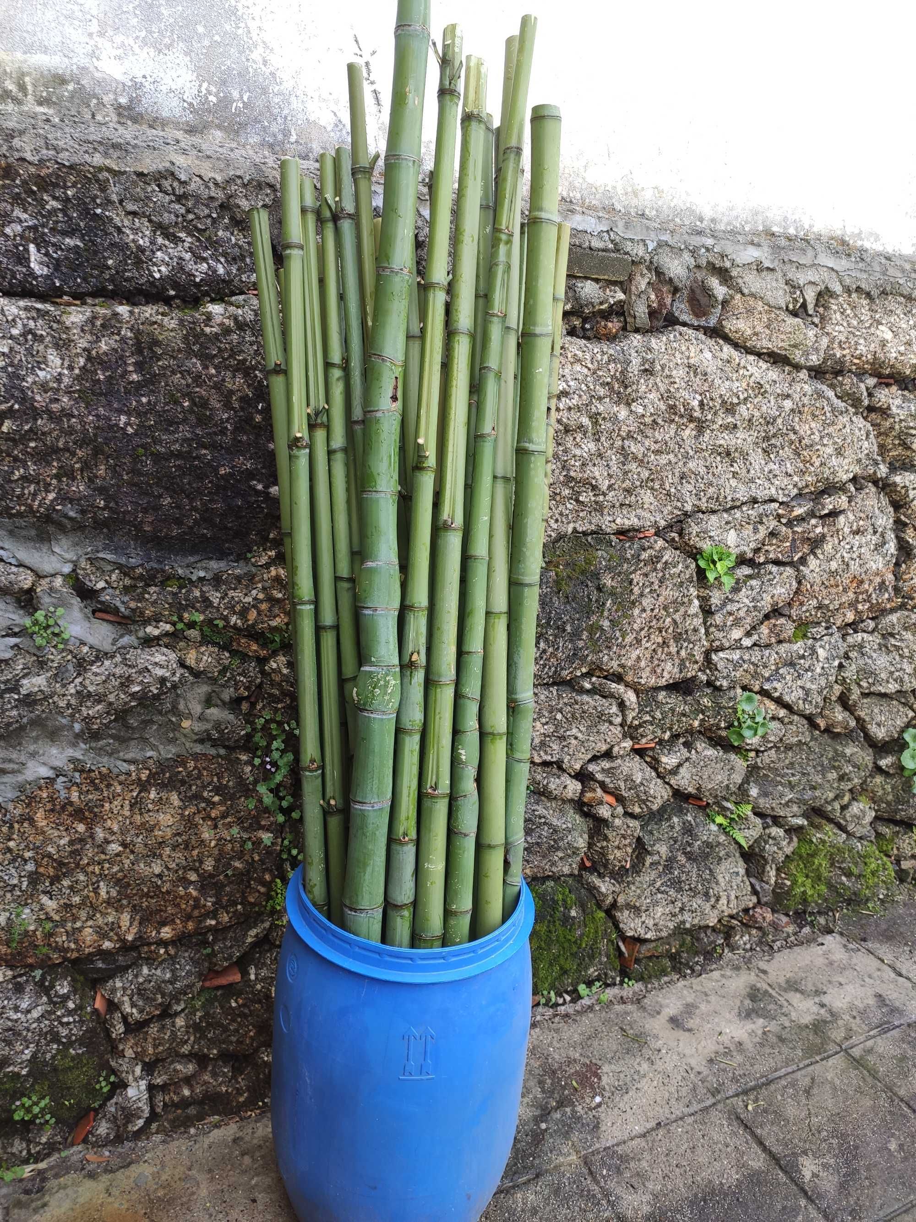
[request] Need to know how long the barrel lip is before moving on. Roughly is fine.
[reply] 0.4 m
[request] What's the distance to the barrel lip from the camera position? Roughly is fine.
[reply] 1.5 m
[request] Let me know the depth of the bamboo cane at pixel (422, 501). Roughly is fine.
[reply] 1.4 m
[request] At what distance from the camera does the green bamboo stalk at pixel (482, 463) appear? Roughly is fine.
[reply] 1.5 m
